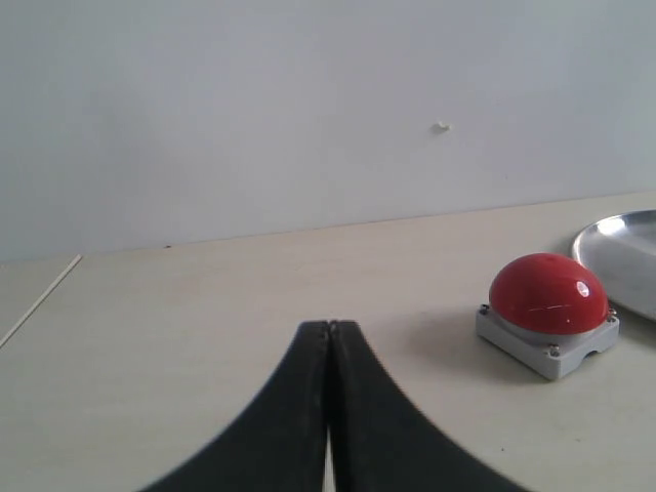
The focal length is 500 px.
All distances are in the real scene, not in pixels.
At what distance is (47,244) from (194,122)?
0.283 m

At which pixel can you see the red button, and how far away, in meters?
(548,294), 0.400 meters

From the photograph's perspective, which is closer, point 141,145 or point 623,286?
point 623,286

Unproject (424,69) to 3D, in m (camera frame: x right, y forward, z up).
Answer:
(0.119, 0.612, 0.186)

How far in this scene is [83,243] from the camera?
0.713m

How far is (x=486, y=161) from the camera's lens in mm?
671

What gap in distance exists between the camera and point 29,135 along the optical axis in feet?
2.091

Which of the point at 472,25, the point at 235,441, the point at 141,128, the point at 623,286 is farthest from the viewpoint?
the point at 141,128

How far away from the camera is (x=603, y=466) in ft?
1.074

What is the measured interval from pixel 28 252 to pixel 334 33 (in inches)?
20.40

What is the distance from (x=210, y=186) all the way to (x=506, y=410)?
45.6 cm

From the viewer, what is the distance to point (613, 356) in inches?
16.49

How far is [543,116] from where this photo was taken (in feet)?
2.113

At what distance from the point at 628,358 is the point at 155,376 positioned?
406 mm

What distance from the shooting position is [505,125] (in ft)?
2.128

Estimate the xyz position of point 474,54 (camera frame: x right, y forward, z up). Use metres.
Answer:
(0.176, 0.606, 0.201)

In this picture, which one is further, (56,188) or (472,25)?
(56,188)

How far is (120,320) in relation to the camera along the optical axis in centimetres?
55.8
